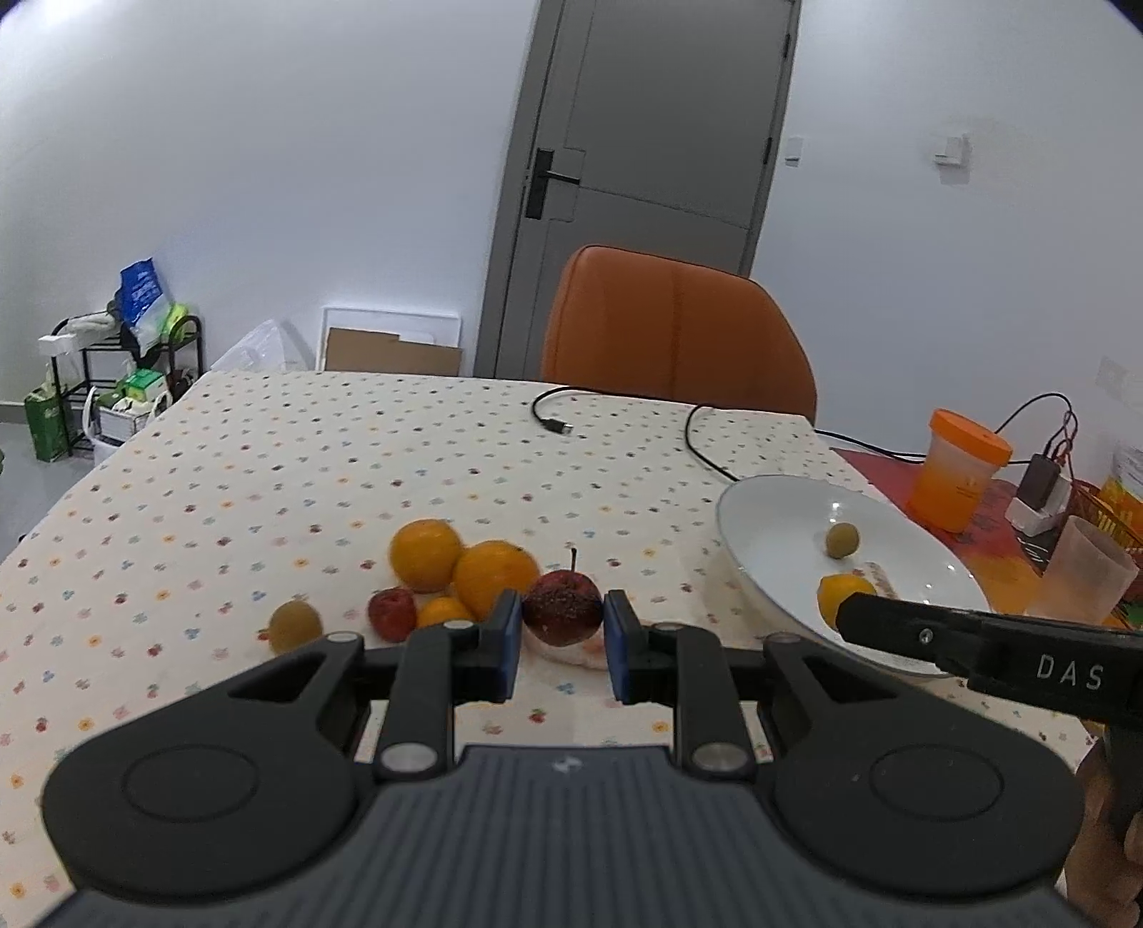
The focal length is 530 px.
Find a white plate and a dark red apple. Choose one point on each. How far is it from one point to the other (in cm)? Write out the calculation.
White plate: pixel (776, 520), depth ≈ 35.7 cm
Dark red apple: pixel (561, 604), depth ≈ 14.7 cm
Difference in the image plane ≈ 15.0 cm
Depth difference = 35.7 − 14.7 = 21.0 cm
Distance = √(difference in the image plane² + depth difference²) = √(15.0² + 21.0²) = 25.8 cm
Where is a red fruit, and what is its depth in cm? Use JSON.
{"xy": [391, 607], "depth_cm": 22.3}
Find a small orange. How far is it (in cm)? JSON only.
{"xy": [426, 549], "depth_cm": 24.8}
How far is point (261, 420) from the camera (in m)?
0.392
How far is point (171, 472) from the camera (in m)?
0.299
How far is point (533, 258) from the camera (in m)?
1.612
